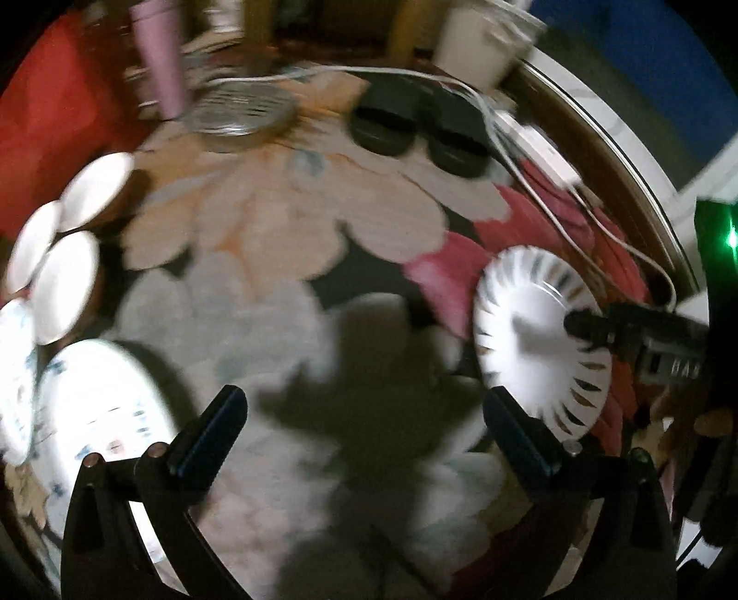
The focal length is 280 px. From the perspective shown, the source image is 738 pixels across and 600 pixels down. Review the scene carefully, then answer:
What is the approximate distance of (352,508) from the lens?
175 mm

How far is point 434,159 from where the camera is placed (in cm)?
31.3

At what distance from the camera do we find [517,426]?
0.08 m

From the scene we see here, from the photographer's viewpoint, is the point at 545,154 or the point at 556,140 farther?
the point at 556,140

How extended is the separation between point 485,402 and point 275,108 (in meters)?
0.35

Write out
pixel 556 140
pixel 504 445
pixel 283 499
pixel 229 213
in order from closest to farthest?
pixel 504 445
pixel 283 499
pixel 229 213
pixel 556 140

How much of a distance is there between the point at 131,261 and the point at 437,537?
1.234 feet

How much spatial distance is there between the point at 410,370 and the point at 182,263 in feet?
0.73

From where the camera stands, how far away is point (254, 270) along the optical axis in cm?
22.8

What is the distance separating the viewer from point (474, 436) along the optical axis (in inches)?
8.26

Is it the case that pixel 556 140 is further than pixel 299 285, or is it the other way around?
pixel 556 140

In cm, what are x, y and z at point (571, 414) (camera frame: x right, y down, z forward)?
(20.5, 10.7, 21.7)

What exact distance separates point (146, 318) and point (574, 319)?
32.9cm

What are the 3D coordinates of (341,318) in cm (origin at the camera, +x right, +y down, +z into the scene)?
(-2.1, 0.9, 22.7)

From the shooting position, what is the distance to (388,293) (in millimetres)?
242

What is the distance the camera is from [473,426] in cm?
21.3

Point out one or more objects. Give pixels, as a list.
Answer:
- blue-patterned plate (97,406)

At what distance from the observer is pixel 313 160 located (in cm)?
28.5
